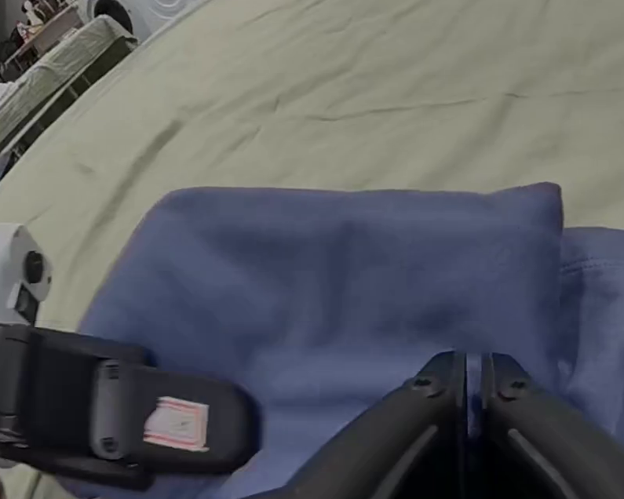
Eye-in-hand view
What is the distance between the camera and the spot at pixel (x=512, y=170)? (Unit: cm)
20.1 centimeters.
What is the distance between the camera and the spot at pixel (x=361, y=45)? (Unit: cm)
38.0 centimeters.
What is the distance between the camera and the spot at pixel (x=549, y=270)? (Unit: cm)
12.0 centimeters.
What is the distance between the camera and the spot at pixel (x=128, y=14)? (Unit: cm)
236.3 centimeters.
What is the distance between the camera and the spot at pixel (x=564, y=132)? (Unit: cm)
19.7 centimeters.
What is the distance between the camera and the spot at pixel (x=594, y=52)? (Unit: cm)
22.4 centimeters.
